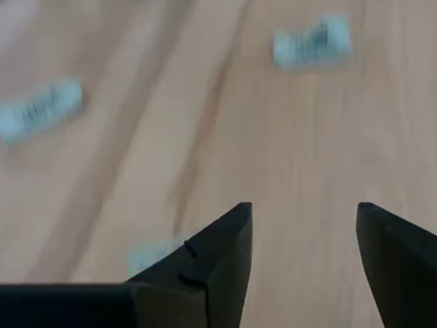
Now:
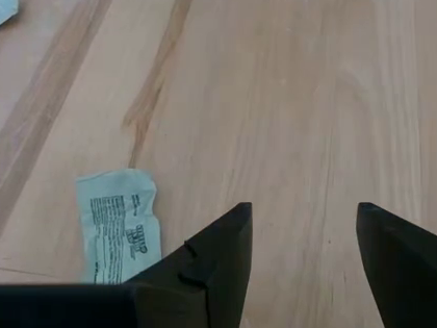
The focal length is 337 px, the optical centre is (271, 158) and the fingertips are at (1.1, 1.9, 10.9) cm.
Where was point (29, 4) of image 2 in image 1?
[91, 96]
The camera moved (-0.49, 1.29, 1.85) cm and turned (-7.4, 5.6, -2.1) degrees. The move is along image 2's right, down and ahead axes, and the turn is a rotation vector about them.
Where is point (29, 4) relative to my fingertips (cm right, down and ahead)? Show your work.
Match in image 1: (91, 96)
Lens distortion: small
Corrected for the turn = (91, 96) rotated by (7.4, -5.6, 2.1) degrees = (42, 36)
Parallax in y = 36 - 4 = 32 px
Pixels from centre = 36 - 158 = -122 px
Depth = (focal length * move down - pixels from centre * move ahead) / parallax = (337 * 1.29 - (-122) * 1.85) / 32 = (434.73 - (-225.7)) / 32 = 660.43 / 32 = 20.6 cm
Right of the camera ~ -15.0 cm
Down from the camera ~ -9.5 cm
Offset = (right, down, depth) - fingertips = (-15.0, -9.5, 20.6) - (1.1, 1.9, 10.9) = (-16.1, -11.4, 9.7) cm
Between the fingers? no
